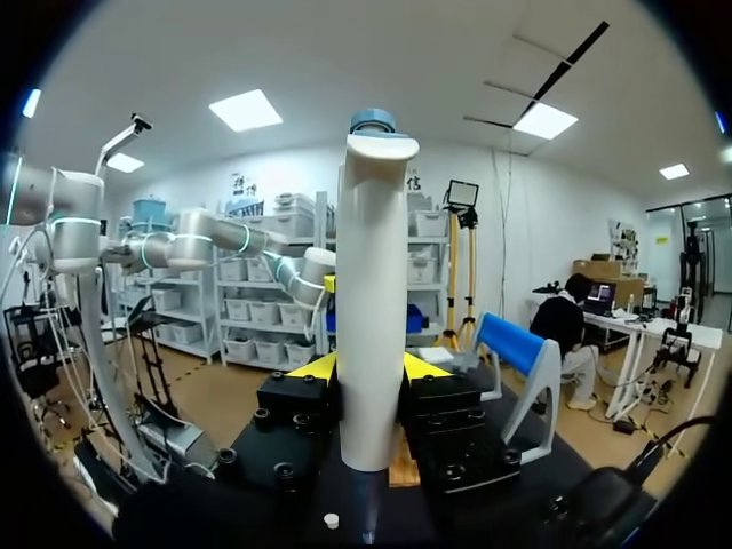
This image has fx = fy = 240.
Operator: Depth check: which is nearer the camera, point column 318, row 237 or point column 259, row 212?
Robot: point column 318, row 237
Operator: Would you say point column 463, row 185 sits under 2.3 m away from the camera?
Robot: yes
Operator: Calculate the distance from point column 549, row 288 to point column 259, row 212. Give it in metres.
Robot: about 3.41 m
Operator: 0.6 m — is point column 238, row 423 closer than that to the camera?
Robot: no
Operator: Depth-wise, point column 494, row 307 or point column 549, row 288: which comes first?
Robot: point column 549, row 288
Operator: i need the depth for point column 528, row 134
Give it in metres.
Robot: about 2.04 m
